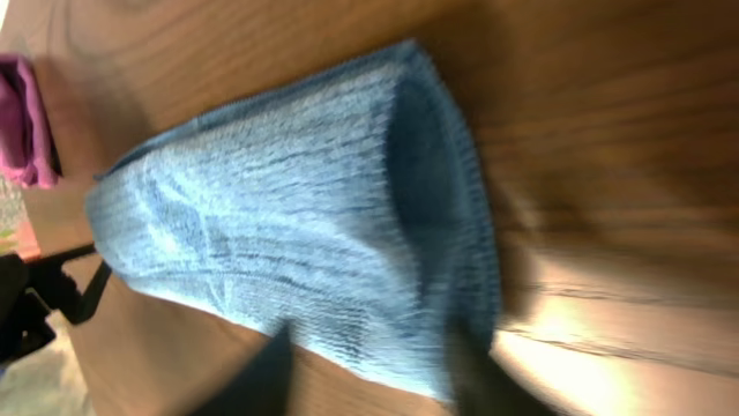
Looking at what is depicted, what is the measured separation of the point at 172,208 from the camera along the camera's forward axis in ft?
0.650

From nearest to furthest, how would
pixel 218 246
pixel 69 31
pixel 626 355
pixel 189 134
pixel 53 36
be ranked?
pixel 626 355
pixel 218 246
pixel 189 134
pixel 69 31
pixel 53 36

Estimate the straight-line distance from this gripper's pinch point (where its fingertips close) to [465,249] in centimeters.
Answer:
3.9

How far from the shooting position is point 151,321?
0.370 metres

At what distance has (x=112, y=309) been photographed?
1.523 ft

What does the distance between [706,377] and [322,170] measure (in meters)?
0.112

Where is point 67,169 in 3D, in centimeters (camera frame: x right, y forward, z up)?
(-34.9, 43.3, 4.3)

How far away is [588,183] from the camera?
9.3cm

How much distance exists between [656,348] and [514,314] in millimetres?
35

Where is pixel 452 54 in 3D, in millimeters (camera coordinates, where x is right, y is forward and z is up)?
(25, 107, 43)

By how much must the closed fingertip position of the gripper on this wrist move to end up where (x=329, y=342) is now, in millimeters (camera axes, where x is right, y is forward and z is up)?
(-14, 49, -18)

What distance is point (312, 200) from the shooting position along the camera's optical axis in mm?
127

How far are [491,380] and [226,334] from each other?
0.237 metres

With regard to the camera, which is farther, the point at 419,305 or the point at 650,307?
the point at 419,305

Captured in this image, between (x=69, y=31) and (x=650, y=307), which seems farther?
(x=69, y=31)

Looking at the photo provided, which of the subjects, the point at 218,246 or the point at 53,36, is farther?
the point at 53,36

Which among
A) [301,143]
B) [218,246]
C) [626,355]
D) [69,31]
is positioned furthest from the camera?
[69,31]

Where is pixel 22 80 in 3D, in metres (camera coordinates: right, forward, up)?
(-0.397, 0.429, 0.145)

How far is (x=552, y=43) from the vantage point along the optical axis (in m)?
0.090

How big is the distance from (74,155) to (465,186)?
452mm

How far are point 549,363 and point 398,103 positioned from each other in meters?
0.089

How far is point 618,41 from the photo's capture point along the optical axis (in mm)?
82

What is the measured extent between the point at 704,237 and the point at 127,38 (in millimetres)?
303

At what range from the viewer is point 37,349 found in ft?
0.964

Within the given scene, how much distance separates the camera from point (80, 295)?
0.318 meters

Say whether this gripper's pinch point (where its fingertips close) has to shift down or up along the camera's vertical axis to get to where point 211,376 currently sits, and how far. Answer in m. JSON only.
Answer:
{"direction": "down", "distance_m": 0.101}

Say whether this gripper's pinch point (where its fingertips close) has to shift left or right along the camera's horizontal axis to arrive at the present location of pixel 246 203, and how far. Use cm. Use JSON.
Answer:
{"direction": "left", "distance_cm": 4.9}
